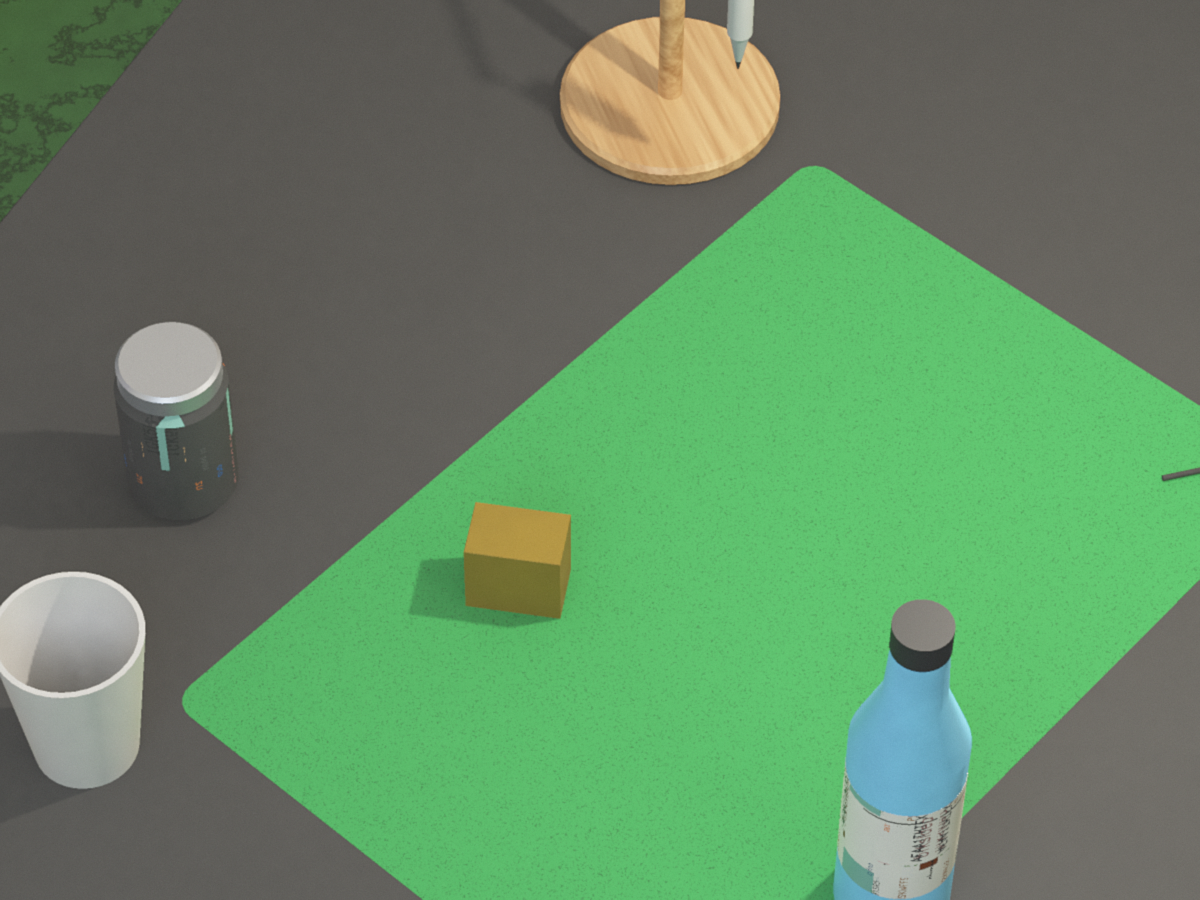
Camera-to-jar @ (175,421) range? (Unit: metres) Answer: About 2.04 metres.
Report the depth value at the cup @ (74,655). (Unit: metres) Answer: About 2.00 metres.
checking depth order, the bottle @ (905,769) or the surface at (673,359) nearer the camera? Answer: The bottle @ (905,769).
